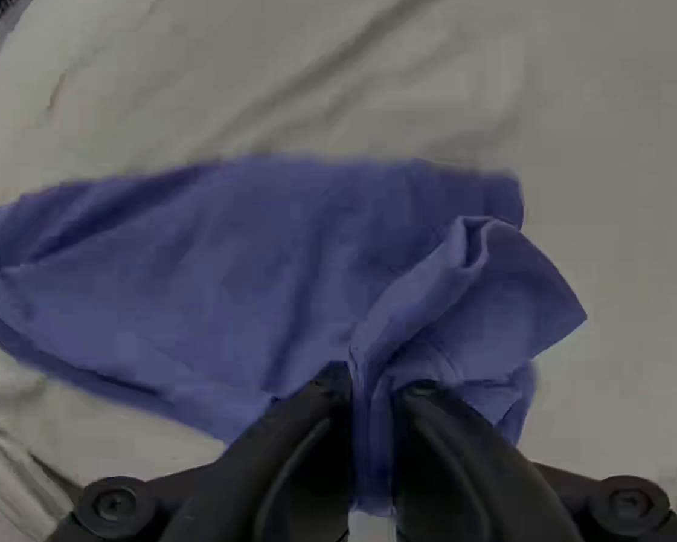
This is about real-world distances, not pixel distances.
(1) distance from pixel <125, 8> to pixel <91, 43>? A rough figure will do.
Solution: approx. 0.07 m
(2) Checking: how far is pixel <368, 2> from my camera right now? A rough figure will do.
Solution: approx. 0.24 m
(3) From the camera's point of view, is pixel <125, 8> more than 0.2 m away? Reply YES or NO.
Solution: YES
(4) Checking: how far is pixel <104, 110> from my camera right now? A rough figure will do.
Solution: approx. 0.29 m
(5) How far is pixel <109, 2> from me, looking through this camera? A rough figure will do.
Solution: approx. 0.37 m
